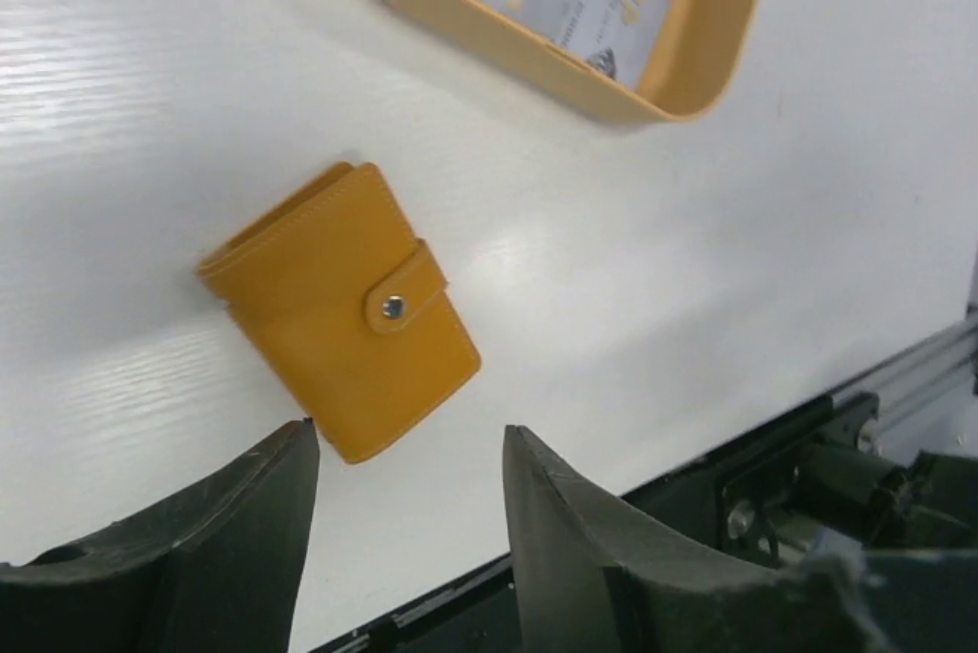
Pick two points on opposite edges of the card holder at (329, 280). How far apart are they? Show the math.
Actual size ≈ 7.7 cm
Opposite edges: (274, 369), (431, 255)
Apparent size = √((431 - 274)² + (369 - 255)²) = 194 px
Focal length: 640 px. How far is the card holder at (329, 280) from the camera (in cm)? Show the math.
Depth = focal length × actual size / apparent size = 640 × 7.7 / 194 = 25.4 cm
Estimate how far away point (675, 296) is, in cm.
37.5
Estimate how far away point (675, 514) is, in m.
0.422
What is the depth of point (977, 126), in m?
0.508
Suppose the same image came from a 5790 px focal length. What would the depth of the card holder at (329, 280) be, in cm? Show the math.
Depth = focal length × actual size / apparent size = 5790 × 7.7 / 194 = 229.8 cm
